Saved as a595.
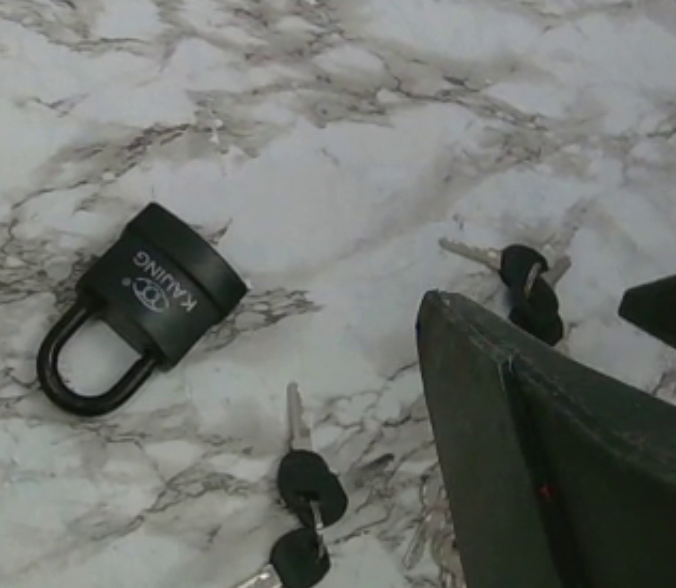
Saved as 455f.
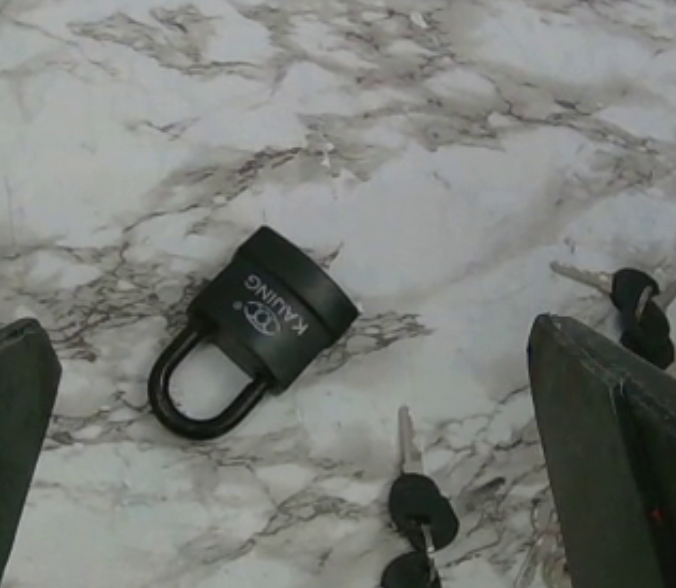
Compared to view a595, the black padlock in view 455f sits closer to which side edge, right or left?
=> right
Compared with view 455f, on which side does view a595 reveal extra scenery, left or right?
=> right
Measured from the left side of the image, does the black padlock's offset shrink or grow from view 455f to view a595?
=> shrink
